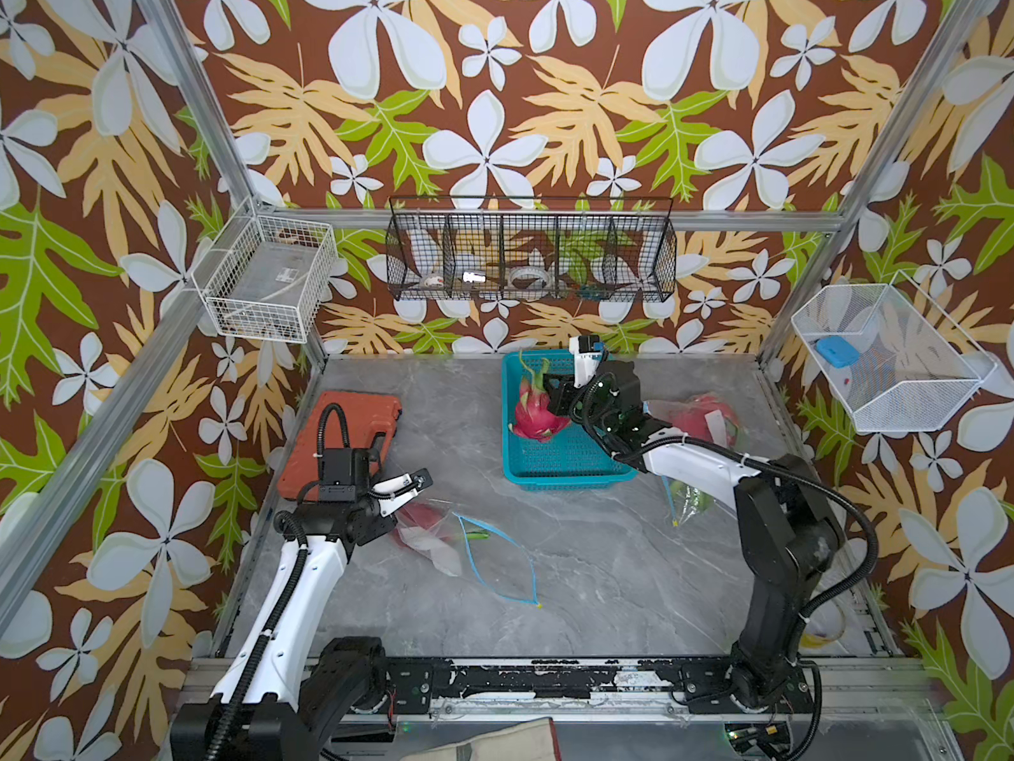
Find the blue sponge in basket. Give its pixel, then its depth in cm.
(834, 348), 87.5 cm
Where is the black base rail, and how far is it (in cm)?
(421, 684), 75.8 cm
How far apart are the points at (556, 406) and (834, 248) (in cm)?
70.8
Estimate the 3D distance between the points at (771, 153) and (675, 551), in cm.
76.6
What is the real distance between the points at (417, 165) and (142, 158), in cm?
41.9
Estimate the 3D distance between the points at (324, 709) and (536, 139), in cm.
91.8
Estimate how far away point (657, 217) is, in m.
0.918
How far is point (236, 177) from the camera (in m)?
0.862
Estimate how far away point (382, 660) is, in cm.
69.0
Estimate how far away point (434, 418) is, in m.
1.108
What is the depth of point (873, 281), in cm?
88.5
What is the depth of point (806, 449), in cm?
110.0
